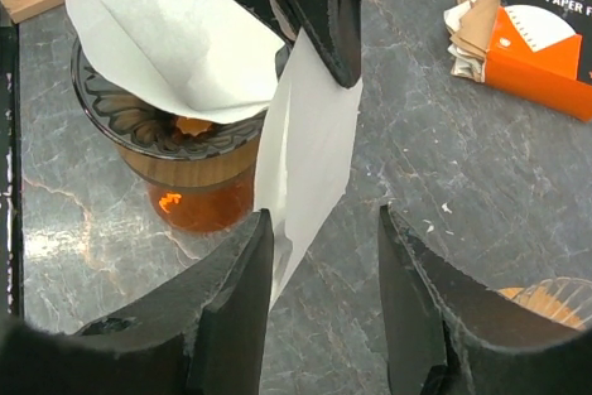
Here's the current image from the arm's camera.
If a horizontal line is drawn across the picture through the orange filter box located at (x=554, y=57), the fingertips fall below it.
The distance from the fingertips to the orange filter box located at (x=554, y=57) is 0.427 m.
